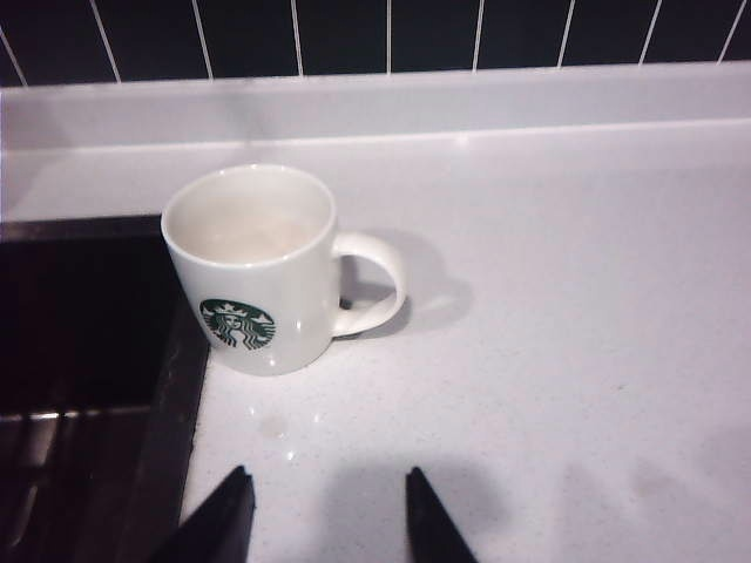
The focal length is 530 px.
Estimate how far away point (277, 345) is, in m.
0.283
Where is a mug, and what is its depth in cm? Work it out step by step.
Location: (256, 245)
Edge pixels: (239, 166), (326, 346)
Size in pixels = √((326 − 239)² + (346 − 166)²) = 200 px
Real size ≈ 11.2 cm
Depth = focal length × real size ÷ size in pixels = 530 × 11.2 ÷ 200 = 29.7 cm
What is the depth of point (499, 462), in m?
0.269
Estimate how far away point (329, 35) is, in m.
0.446
